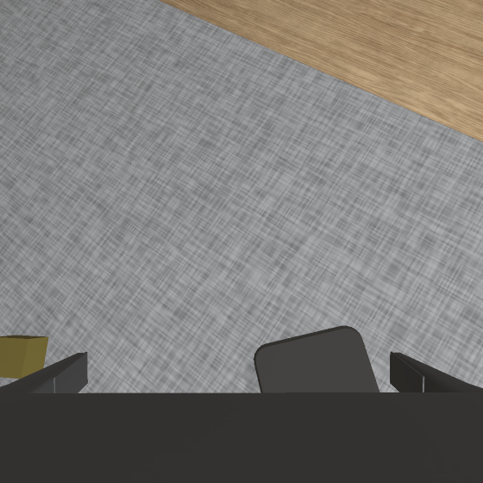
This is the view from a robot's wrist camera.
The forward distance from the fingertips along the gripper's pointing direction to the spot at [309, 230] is 11 centimeters.
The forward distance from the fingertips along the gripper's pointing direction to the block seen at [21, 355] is 10 centimeters.
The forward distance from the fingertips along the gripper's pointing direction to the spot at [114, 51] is 17 centimeters.
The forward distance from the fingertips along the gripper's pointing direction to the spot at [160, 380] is 10 centimeters.
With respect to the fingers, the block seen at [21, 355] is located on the left.
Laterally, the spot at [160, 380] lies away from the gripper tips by 5 centimeters left.
